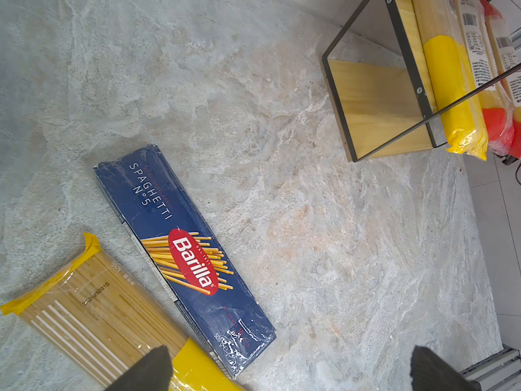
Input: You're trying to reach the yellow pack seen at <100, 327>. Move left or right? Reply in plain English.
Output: Measured against the claw, the yellow pack seen at <100, 327> lies left.
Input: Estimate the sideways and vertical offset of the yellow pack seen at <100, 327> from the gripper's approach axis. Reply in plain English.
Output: The alignment correction needed for the yellow pack seen at <100, 327> in the gripper's own frame is 191 millimetres to the left and 128 millimetres down.
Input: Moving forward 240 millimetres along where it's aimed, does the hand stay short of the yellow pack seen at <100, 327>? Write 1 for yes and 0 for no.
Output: 0
